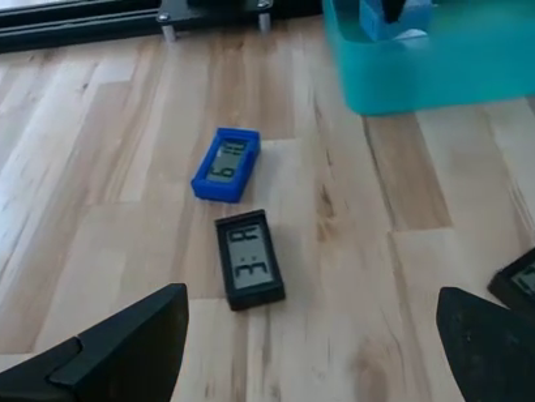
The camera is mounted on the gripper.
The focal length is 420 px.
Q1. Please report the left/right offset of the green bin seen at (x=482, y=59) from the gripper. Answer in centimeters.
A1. Approximately 14.0 centimeters to the right.

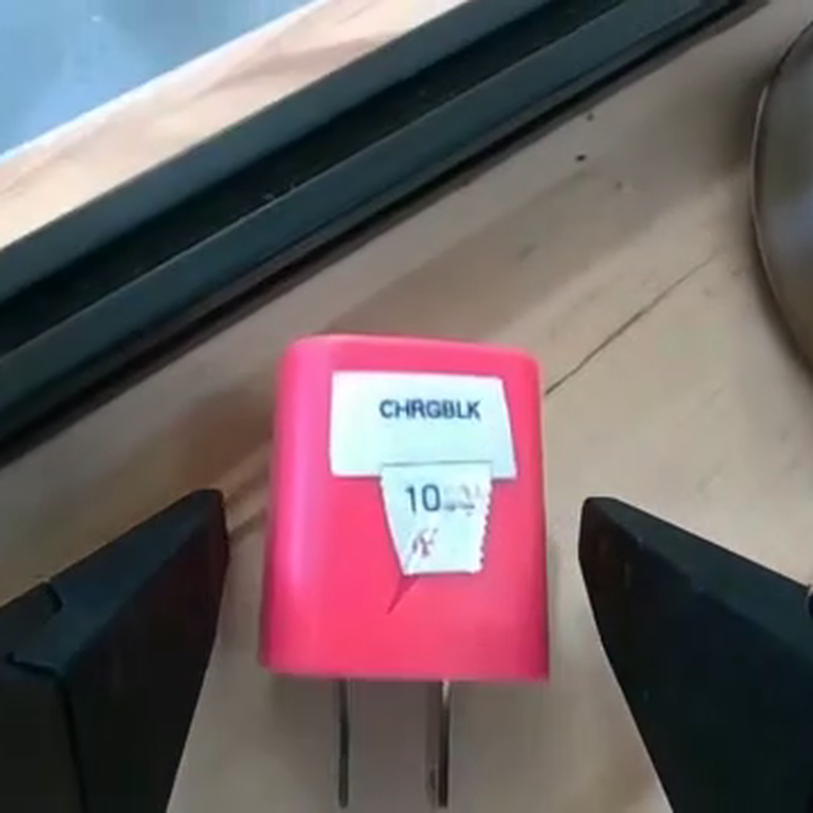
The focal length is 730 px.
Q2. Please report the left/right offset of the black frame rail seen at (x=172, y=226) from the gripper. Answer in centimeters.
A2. Approximately 3.2 centimeters to the left.

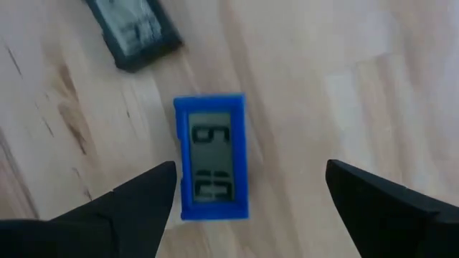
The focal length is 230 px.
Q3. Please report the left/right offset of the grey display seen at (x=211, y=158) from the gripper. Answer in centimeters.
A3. Approximately 2.2 centimeters to the left.

